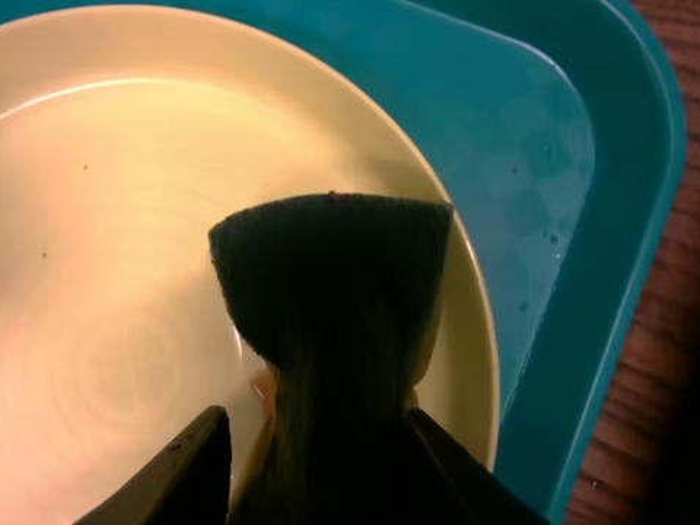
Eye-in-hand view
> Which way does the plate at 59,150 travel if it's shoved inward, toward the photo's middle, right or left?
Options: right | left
right
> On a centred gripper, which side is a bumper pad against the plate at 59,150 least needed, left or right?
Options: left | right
right
